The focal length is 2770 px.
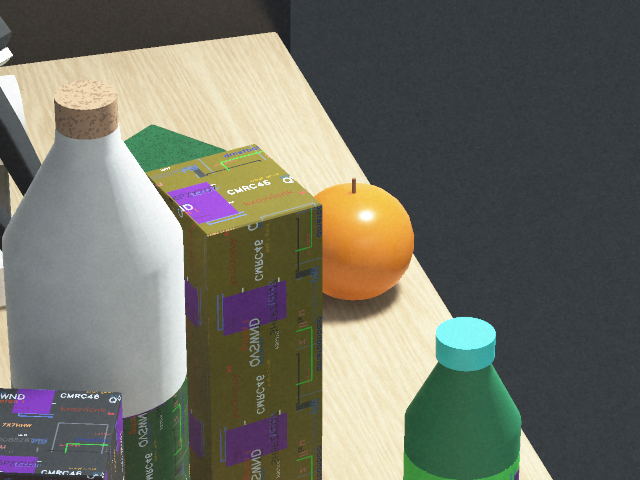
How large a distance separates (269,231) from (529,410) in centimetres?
190.2

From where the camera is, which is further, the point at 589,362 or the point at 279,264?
the point at 589,362

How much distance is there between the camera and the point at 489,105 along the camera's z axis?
396.8cm

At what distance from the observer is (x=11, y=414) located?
1283 millimetres

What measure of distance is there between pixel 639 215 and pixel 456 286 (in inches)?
12.23

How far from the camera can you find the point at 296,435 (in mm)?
1506

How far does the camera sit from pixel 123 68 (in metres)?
2.007

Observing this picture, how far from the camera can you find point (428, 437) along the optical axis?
1392 mm

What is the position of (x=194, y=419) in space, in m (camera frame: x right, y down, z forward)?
(-0.068, 0.097, 1.491)

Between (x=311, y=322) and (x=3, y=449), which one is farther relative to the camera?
(x=311, y=322)

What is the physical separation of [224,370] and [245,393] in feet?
0.073

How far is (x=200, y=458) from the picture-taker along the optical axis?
1.498m

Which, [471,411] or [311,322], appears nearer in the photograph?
[471,411]

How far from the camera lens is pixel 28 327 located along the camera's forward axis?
1333mm

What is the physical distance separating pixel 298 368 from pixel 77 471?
0.262 metres

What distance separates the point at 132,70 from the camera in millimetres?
2004

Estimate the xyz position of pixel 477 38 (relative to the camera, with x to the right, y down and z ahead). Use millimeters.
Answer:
(236, -302, 4152)
